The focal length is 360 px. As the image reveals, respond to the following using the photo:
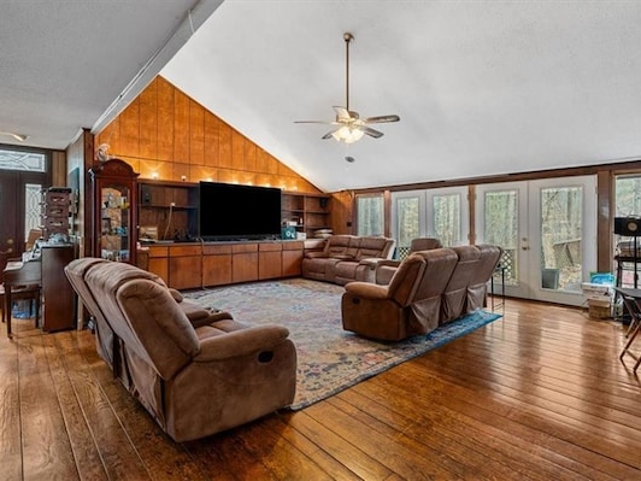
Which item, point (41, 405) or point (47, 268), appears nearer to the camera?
point (41, 405)

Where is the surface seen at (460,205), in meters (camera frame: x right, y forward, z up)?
(2.80, 7.02, 0.70)

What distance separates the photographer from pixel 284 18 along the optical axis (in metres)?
4.56

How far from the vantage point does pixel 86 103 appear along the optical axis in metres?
3.66

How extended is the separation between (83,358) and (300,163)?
6.01m

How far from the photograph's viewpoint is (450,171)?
674cm

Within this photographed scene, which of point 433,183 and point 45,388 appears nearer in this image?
point 45,388

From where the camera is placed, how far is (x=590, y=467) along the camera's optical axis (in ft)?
5.96

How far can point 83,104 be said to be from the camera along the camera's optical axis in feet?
12.1

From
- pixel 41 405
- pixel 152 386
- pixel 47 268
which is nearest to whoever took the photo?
pixel 152 386

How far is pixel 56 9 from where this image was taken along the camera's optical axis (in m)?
2.14

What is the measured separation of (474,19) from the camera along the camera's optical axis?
364 cm

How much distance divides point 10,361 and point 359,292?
335 centimetres

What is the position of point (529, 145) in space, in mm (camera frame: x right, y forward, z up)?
(3174, 5315, 1442)

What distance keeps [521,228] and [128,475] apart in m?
6.42

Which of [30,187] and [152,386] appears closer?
[152,386]

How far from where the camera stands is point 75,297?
4401 millimetres

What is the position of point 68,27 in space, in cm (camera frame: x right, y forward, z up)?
(-162, 233, 137)

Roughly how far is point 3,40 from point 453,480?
3.85m

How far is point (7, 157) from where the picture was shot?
17.7 feet

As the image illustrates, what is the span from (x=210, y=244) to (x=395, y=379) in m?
5.02

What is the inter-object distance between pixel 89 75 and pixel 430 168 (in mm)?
5542

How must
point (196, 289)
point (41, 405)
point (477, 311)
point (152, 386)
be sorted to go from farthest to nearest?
point (196, 289) > point (477, 311) > point (41, 405) > point (152, 386)
